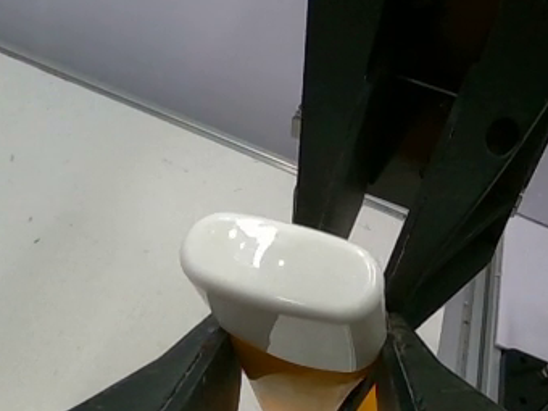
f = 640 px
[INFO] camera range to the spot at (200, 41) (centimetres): 62.6
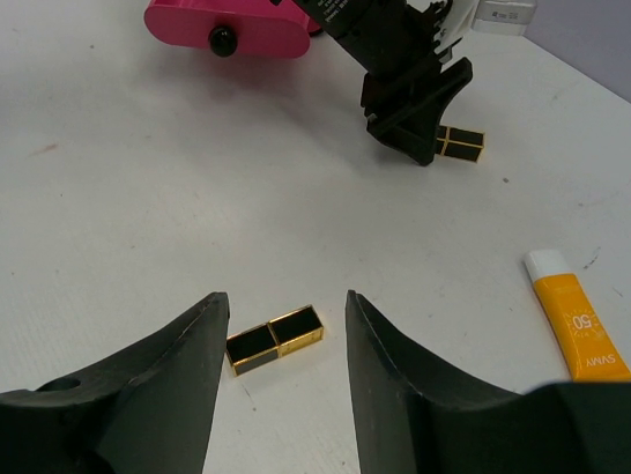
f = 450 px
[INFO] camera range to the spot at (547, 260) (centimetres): 38.5
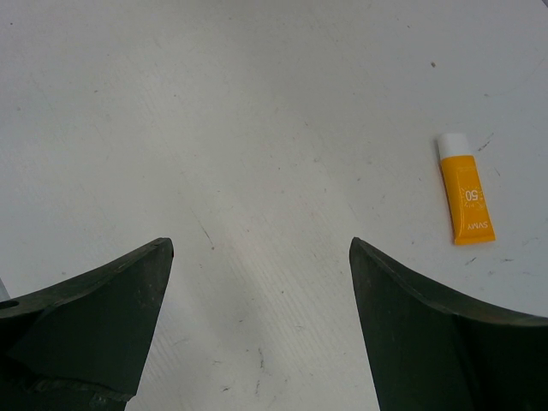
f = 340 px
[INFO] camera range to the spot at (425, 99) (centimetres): 37.6
